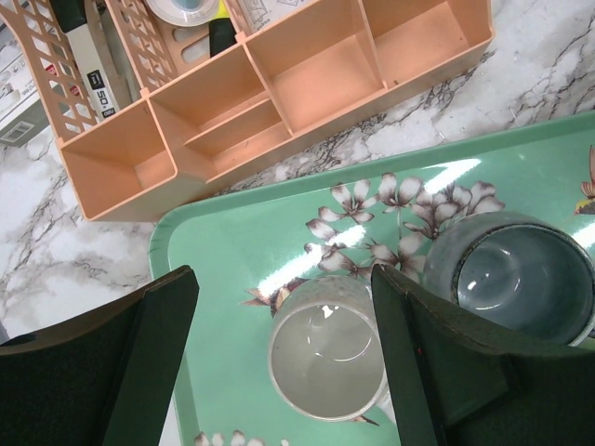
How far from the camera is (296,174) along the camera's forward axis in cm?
32.9

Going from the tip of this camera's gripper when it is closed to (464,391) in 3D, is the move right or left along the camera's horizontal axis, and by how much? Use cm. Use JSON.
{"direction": "right", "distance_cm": 3.8}

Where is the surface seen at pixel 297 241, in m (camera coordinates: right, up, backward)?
(-0.003, -0.012, -0.323)

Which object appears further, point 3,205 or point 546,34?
point 3,205

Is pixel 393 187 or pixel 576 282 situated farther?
pixel 393 187

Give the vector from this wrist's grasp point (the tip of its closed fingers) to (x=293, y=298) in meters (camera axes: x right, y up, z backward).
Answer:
(0.002, -0.031, -0.104)

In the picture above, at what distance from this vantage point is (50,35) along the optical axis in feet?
1.021

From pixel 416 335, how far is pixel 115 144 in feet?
0.968

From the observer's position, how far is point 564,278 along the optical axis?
230 mm

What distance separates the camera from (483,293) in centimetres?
28.6

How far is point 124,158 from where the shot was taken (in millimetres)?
332

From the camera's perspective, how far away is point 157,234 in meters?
0.338

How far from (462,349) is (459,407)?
1.2cm

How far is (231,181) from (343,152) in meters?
0.103

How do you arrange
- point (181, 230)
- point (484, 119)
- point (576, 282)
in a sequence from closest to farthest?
1. point (576, 282)
2. point (484, 119)
3. point (181, 230)

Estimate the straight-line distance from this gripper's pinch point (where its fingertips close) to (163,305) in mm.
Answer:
51

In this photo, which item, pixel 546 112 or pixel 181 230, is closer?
pixel 546 112

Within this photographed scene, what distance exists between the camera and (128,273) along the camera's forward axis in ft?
1.186

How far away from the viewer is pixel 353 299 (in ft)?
0.773

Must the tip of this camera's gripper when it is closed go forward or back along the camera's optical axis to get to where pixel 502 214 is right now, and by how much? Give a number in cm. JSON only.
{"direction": "forward", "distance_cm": 8.3}

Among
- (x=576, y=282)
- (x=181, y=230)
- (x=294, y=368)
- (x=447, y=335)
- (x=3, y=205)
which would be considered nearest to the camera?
(x=447, y=335)

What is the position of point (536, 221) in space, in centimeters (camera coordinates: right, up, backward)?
(13.6, 0.4, -20.8)

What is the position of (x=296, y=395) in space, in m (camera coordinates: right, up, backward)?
(-0.003, -0.112, -0.243)

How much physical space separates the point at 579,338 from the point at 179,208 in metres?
0.305

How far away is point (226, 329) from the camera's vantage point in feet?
1.106

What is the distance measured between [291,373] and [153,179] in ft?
0.729

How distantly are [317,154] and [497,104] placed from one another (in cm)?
15.3
